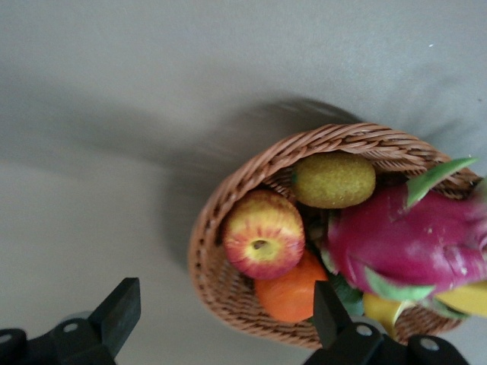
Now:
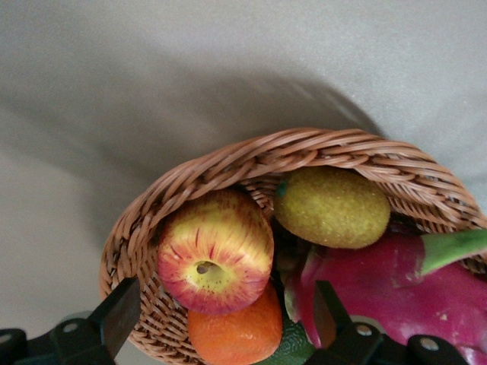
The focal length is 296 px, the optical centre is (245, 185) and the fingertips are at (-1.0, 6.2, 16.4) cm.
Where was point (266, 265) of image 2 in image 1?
[299, 231]
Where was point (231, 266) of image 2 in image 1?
[275, 238]
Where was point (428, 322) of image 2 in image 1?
[419, 237]
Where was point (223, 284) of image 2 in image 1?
[273, 253]
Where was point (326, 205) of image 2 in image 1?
[325, 179]
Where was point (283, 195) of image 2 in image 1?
[296, 182]
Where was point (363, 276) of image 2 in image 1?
[369, 221]
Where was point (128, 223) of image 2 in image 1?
[202, 227]
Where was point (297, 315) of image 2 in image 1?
[335, 267]
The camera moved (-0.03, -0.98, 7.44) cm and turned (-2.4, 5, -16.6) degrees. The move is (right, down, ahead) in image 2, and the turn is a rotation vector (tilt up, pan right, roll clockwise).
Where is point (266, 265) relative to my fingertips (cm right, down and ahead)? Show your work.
Match in image 1: (299, 231)
Lens distortion: small
Without the rotation = (299, 231) rotated by (2.4, -5, 16.6) degrees = (259, 228)
Shift in y = 228 − 265 = -37 px
Pixels from centre = 228 − 185 = 43 px
Depth = (focal length × move down − pixels from centre × move ahead) ÷ shift = (296 × (-0.98) − 43 × 7.44) ÷ (-37) = (-290.08 − 319.92) ÷ (-37) = -610 ÷ (-37) = 16.5 cm
Right of the camera = (x − centre x) × depth ÷ focal length = (266 − 245) × 16.5 ÷ 296 = 1.2 cm
Down from the camera = (y − centre y) × depth ÷ focal length = (265 − 185) × 16.5 ÷ 296 = 4.5 cm
Offset = (right, down, depth) − fingertips = (1.2, 4.5, 16.5) − (-1.0, 6.2, 16.4) = (2.2, -1.7, 0.1) cm
Is that point where the fingertips would close? maybe
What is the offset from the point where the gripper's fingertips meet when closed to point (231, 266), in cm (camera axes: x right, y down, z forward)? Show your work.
Match in image 1: (275, 238)
Lens distortion: small
Without the rotation = (275, 238) rotated by (2.4, -5, 16.6) degrees = (235, 228)
Shift in y = 228 − 266 = -38 px
Pixels from centre = 228 − 185 = 43 px
Depth = (focal length × move down − pixels from centre × move ahead) ÷ shift = (296 × (-0.98) − 43 × 7.44) ÷ (-38) = (-290.08 − 319.92) ÷ (-38) = -610 ÷ (-38) = 16.1 cm
Right of the camera = (x − centre x) × depth ÷ focal length = (231 − 245) × 16.1 ÷ 296 = -0.8 cm
Down from the camera = (y − centre y) × depth ÷ focal length = (266 − 185) × 16.1 ÷ 296 = 4.4 cm
Offset = (right, down, depth) − fingertips = (-0.8, 4.4, 16.1) − (-1.0, 6.2, 16.4) = (0.2, -1.8, -0.3) cm
Is that point where the fingertips would close? no
